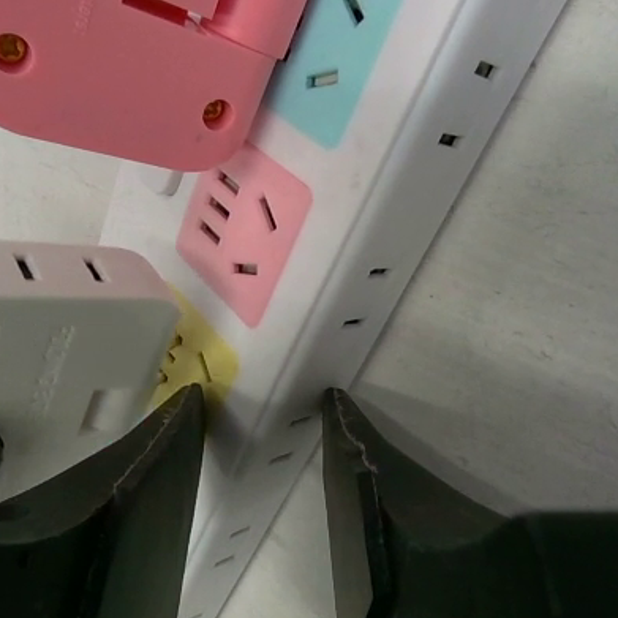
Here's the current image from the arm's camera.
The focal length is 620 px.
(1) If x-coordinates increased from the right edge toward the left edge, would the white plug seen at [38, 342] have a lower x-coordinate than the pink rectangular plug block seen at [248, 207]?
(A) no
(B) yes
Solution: A
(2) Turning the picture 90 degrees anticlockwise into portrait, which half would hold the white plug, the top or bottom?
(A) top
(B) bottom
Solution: B
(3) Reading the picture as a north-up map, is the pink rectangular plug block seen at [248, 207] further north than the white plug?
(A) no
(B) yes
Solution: B
